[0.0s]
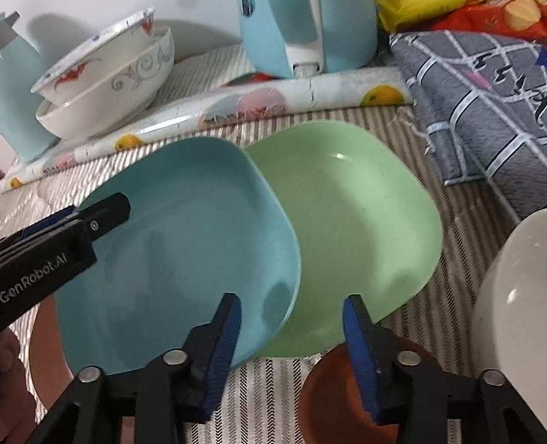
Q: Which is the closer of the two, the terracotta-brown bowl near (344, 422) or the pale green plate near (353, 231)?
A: The terracotta-brown bowl
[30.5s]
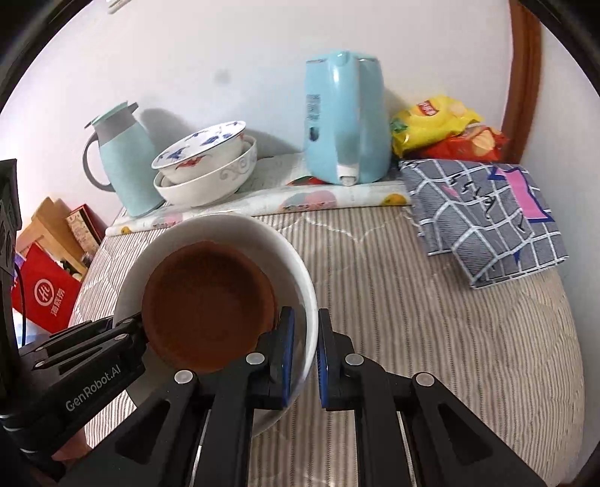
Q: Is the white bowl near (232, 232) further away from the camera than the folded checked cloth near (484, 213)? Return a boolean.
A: False
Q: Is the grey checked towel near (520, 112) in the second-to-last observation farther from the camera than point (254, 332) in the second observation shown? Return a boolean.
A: True
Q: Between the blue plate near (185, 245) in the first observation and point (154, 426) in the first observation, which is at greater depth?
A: The blue plate near (185, 245) in the first observation
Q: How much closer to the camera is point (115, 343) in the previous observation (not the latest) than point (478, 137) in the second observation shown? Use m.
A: 0.109 m
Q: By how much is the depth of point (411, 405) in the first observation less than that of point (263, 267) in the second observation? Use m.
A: 0.076 m
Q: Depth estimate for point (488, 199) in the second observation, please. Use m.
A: Around 0.243 m
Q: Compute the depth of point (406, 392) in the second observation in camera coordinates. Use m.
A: Around 0.063 m
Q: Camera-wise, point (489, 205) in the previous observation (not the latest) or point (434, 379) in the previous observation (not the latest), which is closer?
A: Point (434, 379) in the previous observation (not the latest)
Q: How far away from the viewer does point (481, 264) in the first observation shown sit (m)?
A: Around 0.155 m
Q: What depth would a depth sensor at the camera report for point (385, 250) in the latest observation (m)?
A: Around 0.277 m
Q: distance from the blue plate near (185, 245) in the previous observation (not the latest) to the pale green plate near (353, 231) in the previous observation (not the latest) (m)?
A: Around 0.106 m
